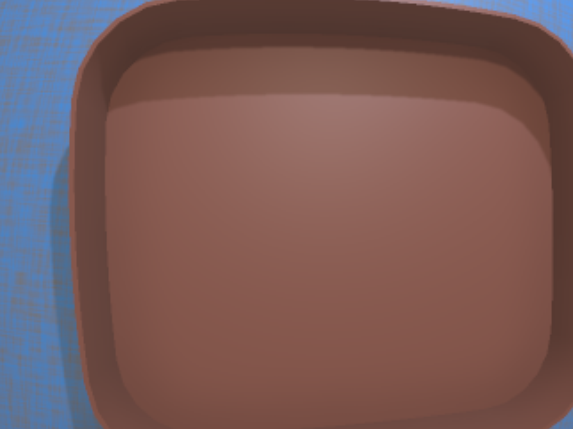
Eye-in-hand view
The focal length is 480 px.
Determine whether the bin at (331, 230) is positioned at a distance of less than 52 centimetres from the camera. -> yep
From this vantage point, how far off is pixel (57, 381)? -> Pixel (57, 381) has a depth from the camera of 26.3 centimetres.
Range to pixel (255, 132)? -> The distance between the lens and pixel (255, 132) is 27.2 centimetres.
